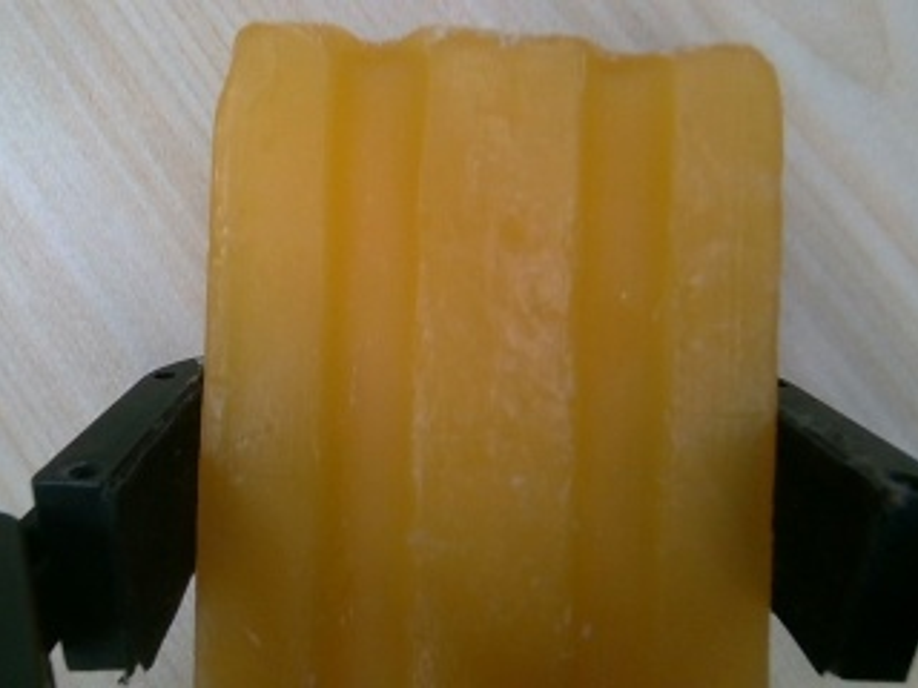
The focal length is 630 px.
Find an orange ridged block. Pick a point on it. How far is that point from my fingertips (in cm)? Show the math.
Where the fingertips would meet: at (444, 379), depth ~ 11.2 cm
Orange ridged block: at (491, 419), depth ~ 7.6 cm
Ahead = object depth - fingertip depth = 7.6 - 11.2 = -3.6 cm
Right of the fingertips ~ 0.3 cm
Down from the fingertips ~ 0.3 cm
Total distance = sqrt(ahead**2 + right**2 + down**2) = sqrt((-3.6)**2 + 0.3**2 + 0.3**2) = 3.6 cm
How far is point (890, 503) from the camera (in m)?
0.062
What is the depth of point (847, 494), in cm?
6.6
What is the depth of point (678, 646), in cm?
7.6
